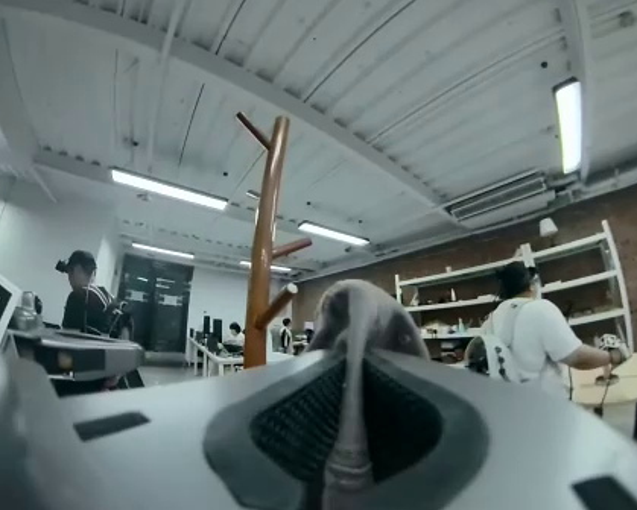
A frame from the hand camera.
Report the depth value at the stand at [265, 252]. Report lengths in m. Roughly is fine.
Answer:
Close to 0.4m.
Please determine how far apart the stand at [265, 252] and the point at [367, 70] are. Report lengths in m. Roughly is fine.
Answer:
Just about 1.6m.
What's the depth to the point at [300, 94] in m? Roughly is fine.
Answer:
The camera is 1.5m from the point at [300, 94].
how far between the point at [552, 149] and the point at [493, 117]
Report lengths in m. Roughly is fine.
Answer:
Roughly 1.0m.
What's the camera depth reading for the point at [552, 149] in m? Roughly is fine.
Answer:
1.5m or so.
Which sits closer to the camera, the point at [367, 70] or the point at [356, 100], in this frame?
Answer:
The point at [367, 70] is in front.
